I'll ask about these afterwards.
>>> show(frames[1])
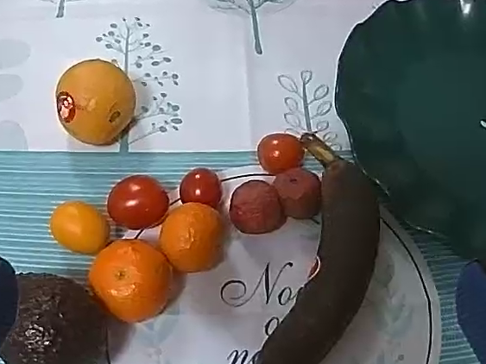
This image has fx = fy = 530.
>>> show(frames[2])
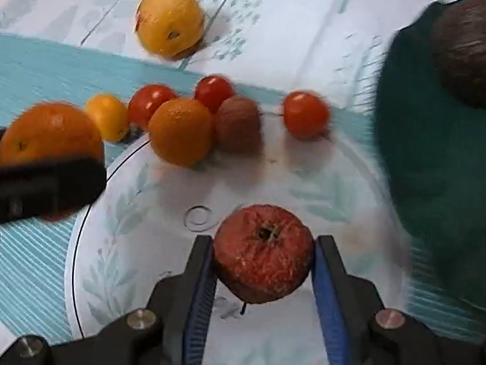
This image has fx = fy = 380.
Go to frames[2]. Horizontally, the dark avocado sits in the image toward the right.
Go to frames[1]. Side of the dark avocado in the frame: left.
